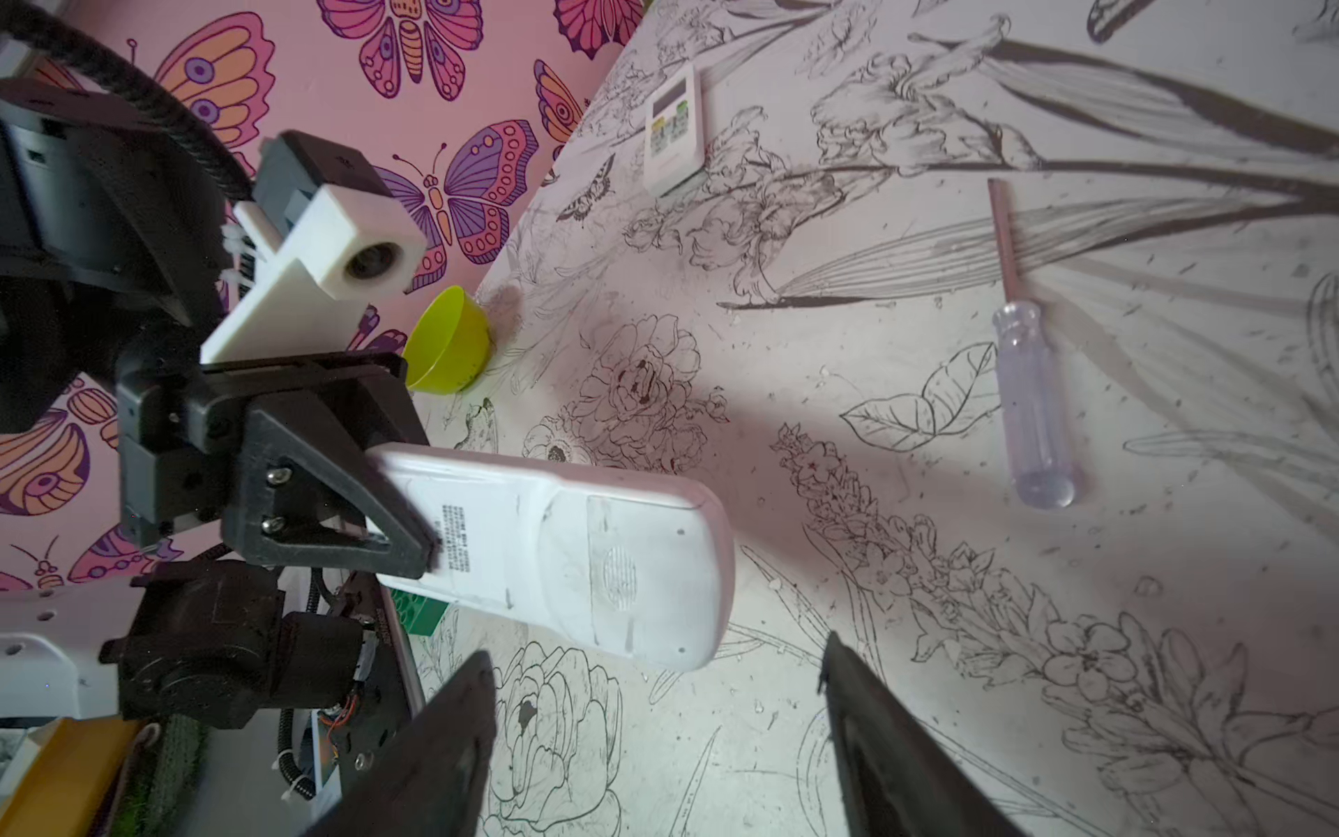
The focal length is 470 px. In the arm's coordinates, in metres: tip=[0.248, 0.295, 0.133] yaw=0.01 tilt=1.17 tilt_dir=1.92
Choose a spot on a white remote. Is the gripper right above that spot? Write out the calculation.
White remote: at (676, 146)
Spot straight below the gripper: (860, 705)
Error right in the picture ≈ -0.050 m
Error up in the picture ≈ 0.373 m
Picture right, in the arm's axes = (cos(yaw), sin(yaw)) = (cos(0.01), sin(0.01)) = (1.000, 0.010)
Picture up, in the arm's axes = (-sin(yaw), cos(yaw)) = (-0.010, 1.000)
Move = error right * picture right + error up * picture up = -0.050 * (1.000, 0.010) + 0.373 * (-0.010, 1.000) = (-0.054, 0.372) m
Goal = tip + move = (0.248, 0.295) + (-0.054, 0.372) = (0.194, 0.667) m
Distance to move = sqrt((-0.054)^2 + 0.372^2) = 0.376 m
Lined up (within 0.02 m)? 0.376 >= 0.02, so no
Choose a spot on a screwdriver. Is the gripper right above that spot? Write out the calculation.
Screwdriver: at (1025, 358)
Spot straight below the gripper: (860, 705)
Error right in the picture ≈ 0.091 m
Error up in the picture ≈ 0.102 m
Picture right, in the arm's axes = (cos(yaw), sin(yaw)) = (cos(0.01), sin(0.01)) = (1.000, 0.010)
Picture up, in the arm's axes = (-sin(yaw), cos(yaw)) = (-0.010, 1.000)
Move = error right * picture right + error up * picture up = 0.091 * (1.000, 0.010) + 0.102 * (-0.010, 1.000) = (0.090, 0.103) m
Goal = tip + move = (0.248, 0.295) + (0.090, 0.103) = (0.338, 0.398) m
Distance to move = sqrt(0.090^2 + 0.103^2) = 0.137 m
Lined up (within 0.02 m)? 0.137 >= 0.02, so no
